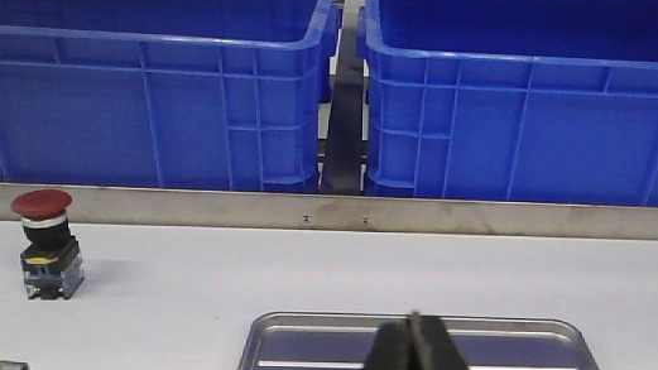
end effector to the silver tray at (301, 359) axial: 0.256 m
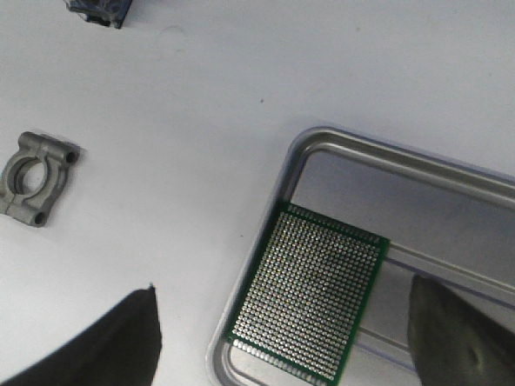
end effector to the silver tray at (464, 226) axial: 0.099 m
